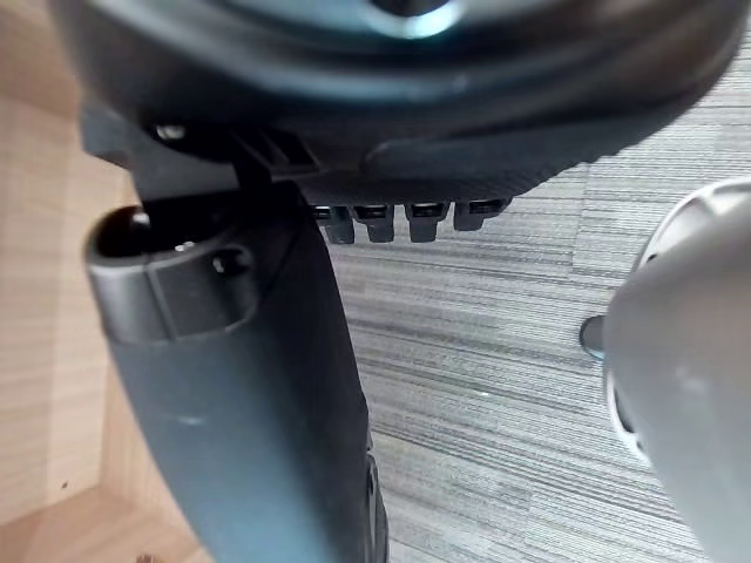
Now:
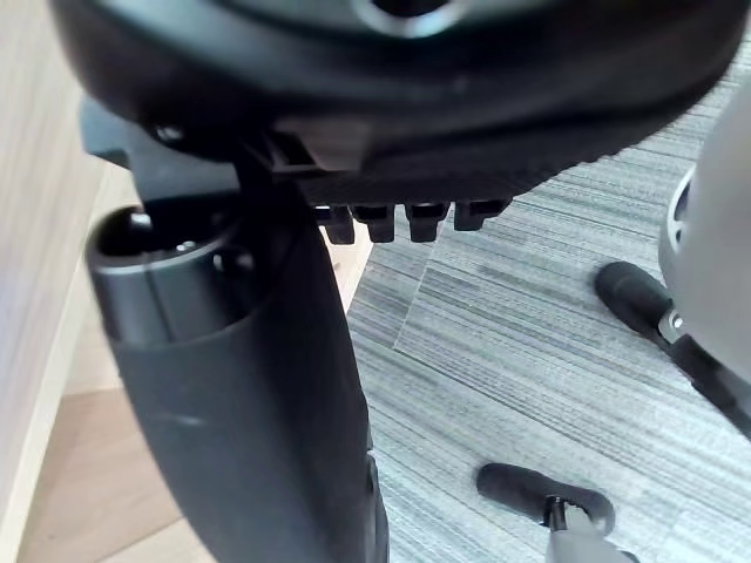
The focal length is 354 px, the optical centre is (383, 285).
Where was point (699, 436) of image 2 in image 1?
[526, 427]
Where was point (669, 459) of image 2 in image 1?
[509, 451]
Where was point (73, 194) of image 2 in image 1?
out of view
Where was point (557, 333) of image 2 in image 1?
[405, 362]
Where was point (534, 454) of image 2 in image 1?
[411, 471]
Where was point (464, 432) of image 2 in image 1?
hidden
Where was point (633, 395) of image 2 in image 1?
[470, 402]
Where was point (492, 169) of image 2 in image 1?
on the gripper
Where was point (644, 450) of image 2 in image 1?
[489, 448]
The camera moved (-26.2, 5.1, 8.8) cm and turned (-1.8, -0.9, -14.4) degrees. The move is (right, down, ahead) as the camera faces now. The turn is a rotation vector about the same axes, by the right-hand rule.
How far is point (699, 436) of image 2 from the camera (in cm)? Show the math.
Same point in image 1: (526, 427)
Lens distortion: small
Without the rotation = (526, 427) rotated by (1.8, 0.9, 14.4) degrees = (492, 446)
Parallax in x = 492 - 699 = -207 px
Pixels from centre = 492 - 383 = 109 px
Depth = (focal length × move right - pixels from centre × move ahead) / parallax = (354 × (-26.2) - 109 × 8.8) / (-207) = (-9274.8 - 959.2) / (-207) = -10234 / (-207) = 49.4 cm
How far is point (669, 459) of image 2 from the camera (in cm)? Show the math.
Same point in image 1: (509, 451)
Lens distortion: small
Without the rotation = (509, 451) rotated by (1.8, 0.9, 14.4) degrees = (470, 465)
Parallax in x = 470 - 669 = -199 px
Pixels from centre = 470 - 383 = 87 px
Depth = (focal length × move right - pixels from centre × move ahead) / parallax = (354 × (-26.2) - 87 × 8.8) / (-199) = (-9274.8 - 765.6) / (-199) = -10040.4 / (-199) = 50.5 cm
